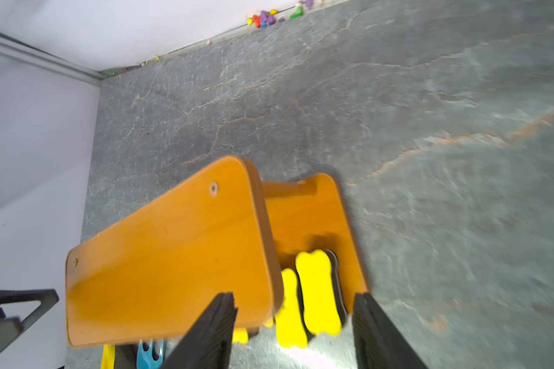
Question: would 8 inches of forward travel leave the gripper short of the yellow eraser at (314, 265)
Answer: no

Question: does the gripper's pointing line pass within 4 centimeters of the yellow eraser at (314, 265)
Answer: no

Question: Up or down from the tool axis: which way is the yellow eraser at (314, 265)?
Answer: down

